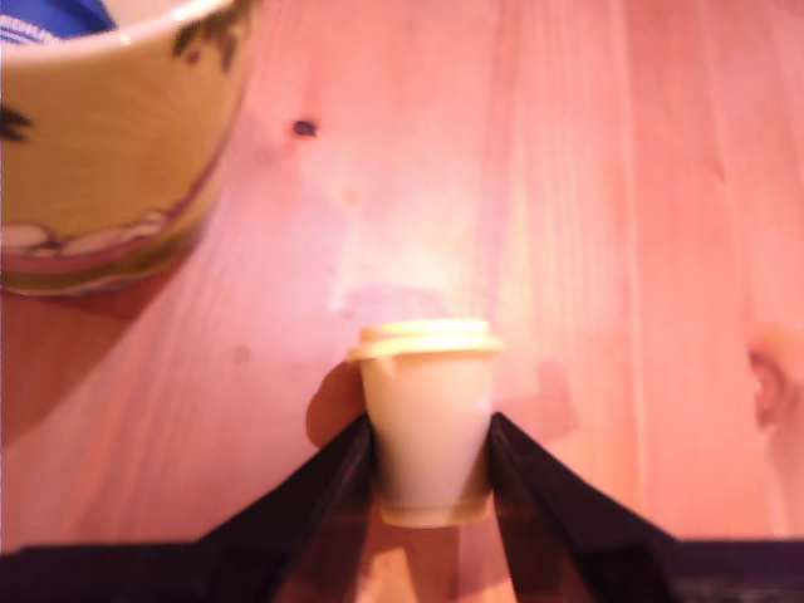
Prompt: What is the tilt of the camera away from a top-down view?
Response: 30 deg

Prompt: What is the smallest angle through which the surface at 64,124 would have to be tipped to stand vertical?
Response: 4 deg

